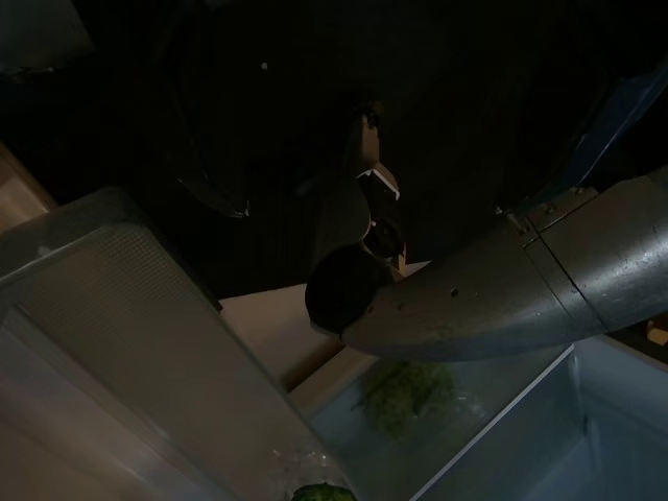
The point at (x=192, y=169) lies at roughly eight centimetres from the camera.
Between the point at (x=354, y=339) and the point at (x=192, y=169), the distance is twenty-seven centimetres.
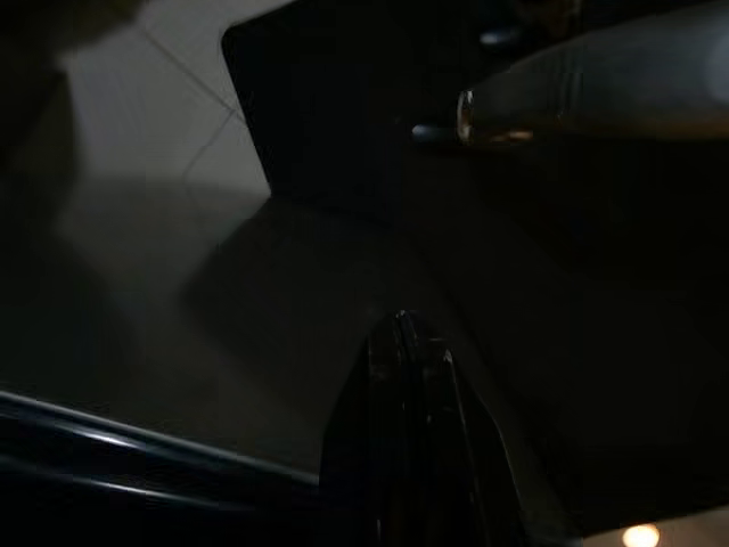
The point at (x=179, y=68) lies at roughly eighty-eight centimetres from the camera.
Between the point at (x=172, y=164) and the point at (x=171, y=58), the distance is twenty centimetres.
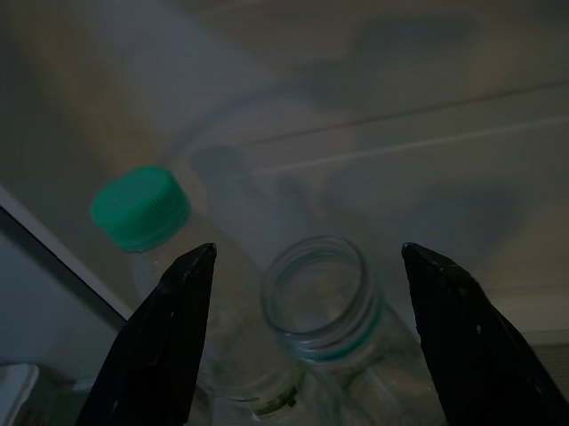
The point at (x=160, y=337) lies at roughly seven centimetres from the camera.
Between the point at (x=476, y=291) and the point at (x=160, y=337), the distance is seven centimetres.
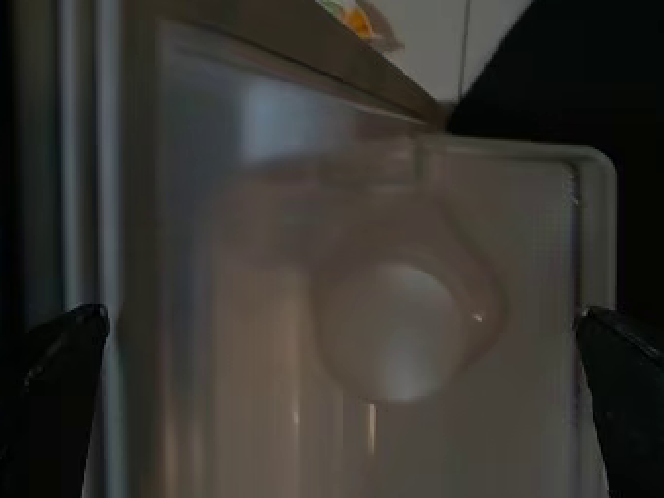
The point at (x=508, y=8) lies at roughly ninety-seven centimetres from the camera.
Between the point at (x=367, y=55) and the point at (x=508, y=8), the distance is seventy-one centimetres.
